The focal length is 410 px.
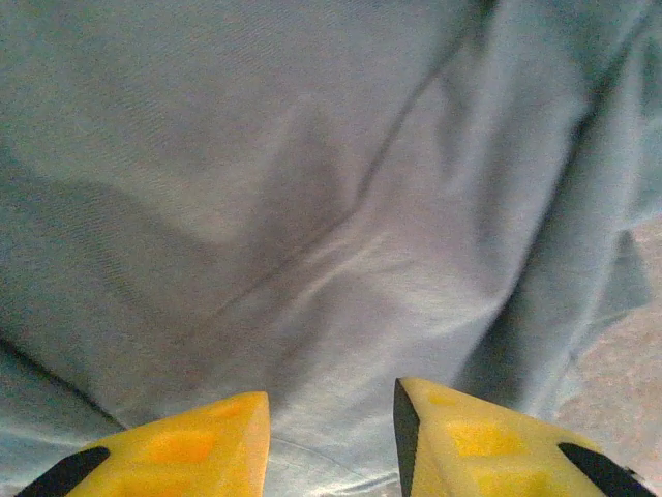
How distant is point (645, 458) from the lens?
1.689ft

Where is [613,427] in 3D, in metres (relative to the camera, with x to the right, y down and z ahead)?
(0.287, 0.177, 0.402)

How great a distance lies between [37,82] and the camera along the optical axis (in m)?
0.083

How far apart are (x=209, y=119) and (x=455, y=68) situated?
0.082m

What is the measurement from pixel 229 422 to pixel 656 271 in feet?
1.167

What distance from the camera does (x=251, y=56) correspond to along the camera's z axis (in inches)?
3.79

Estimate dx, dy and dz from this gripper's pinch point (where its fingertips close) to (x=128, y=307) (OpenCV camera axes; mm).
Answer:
(-53, -20, 13)

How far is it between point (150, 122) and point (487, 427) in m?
0.094

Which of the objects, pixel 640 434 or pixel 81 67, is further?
pixel 640 434

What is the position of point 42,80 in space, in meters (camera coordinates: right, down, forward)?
(-0.058, -0.035, 0.083)

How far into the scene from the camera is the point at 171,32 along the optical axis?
8.8 centimetres

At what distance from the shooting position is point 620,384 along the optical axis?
36.2 centimetres

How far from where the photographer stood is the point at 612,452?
433 millimetres

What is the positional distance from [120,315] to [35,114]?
0.168ft

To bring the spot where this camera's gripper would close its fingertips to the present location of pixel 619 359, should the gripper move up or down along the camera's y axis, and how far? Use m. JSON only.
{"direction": "down", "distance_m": 0.058}

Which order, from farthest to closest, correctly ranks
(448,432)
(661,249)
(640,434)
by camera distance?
1. (640,434)
2. (661,249)
3. (448,432)

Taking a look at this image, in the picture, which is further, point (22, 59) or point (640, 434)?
point (640, 434)

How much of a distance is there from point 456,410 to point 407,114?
0.087 m

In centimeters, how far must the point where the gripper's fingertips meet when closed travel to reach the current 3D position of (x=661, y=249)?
31.8

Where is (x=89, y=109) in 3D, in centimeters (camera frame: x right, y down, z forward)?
(-5.2, -3.1, 8.8)

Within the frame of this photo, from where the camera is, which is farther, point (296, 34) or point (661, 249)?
point (661, 249)

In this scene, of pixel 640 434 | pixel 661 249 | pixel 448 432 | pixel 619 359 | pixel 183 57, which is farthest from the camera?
pixel 640 434

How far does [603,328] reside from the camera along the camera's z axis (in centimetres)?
29.9

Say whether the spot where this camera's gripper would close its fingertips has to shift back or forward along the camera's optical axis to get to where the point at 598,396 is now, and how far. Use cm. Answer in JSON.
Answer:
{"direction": "forward", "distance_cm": 25.3}

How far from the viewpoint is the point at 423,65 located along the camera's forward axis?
4.96 inches

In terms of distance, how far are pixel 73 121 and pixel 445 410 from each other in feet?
0.318

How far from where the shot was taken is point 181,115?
0.094 m
